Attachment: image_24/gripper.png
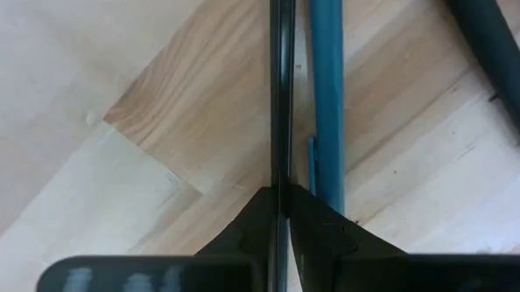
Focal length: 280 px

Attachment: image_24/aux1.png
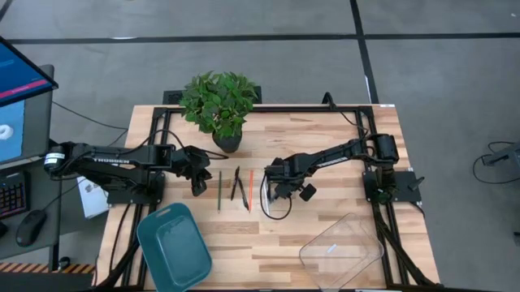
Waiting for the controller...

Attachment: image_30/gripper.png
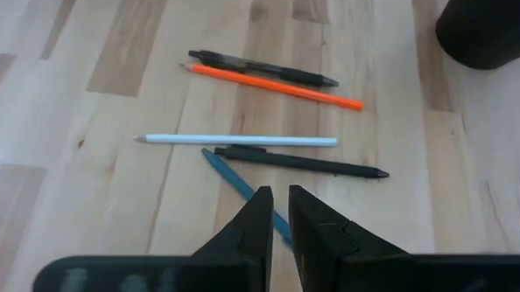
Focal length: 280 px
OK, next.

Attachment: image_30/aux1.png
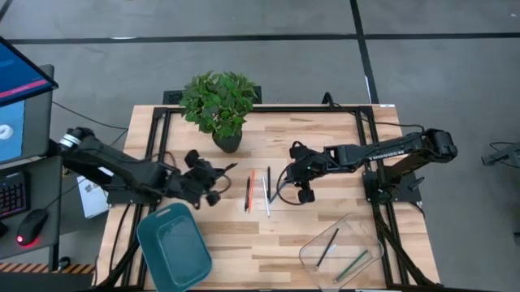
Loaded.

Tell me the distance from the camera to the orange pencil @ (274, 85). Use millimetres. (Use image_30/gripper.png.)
Around 263 millimeters.
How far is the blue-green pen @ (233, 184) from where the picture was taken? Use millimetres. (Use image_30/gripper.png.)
Somewhere near 227 millimeters.
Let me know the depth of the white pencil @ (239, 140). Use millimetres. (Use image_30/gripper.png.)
It's about 241 millimeters away.
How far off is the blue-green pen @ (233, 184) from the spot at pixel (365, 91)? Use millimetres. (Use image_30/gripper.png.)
Looks like 155 millimeters.
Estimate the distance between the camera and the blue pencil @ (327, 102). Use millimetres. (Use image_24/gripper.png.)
The depth is 93 millimeters.
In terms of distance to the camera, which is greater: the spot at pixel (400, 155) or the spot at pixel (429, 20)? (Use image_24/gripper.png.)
The spot at pixel (400, 155), it's more distant.
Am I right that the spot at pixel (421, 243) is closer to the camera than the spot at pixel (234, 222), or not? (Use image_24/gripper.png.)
no
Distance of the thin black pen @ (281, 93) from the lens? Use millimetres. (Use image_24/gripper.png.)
The depth is 92 millimeters.
